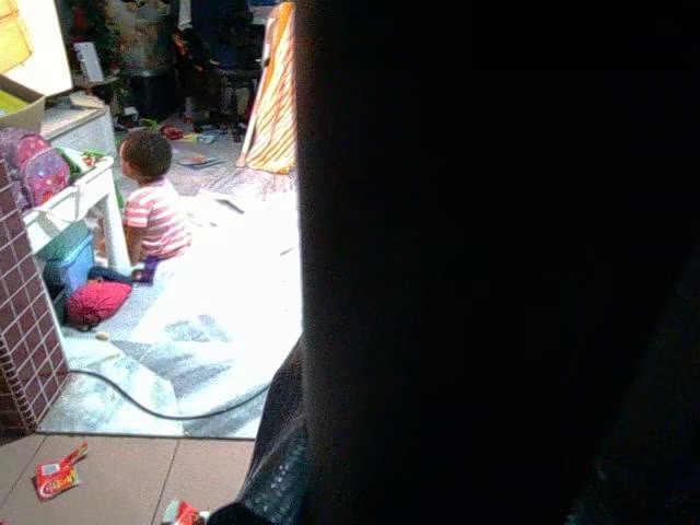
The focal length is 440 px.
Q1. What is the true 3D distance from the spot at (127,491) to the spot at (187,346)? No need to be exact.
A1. ~42 cm

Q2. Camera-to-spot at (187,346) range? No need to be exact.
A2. ~123 cm

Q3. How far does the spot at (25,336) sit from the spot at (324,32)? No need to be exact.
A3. ~109 cm

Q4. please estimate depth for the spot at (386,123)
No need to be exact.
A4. ~6 cm

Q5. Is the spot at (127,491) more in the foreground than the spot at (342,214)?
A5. No

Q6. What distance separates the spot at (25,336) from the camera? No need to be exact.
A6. ~91 cm

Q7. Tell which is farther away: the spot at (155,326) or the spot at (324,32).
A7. The spot at (155,326)

